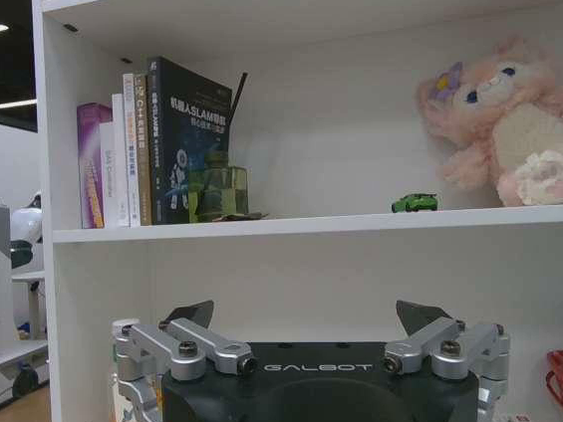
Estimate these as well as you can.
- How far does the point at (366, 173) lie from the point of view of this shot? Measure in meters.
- 0.703 meters
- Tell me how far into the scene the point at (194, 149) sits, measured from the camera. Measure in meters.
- 0.673 meters
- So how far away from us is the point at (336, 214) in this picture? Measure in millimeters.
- 716 millimeters
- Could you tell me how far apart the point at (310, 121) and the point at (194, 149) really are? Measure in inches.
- 8.6 inches
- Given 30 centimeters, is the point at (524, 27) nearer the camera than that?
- no
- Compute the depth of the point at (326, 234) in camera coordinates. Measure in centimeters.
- 72.1 centimeters
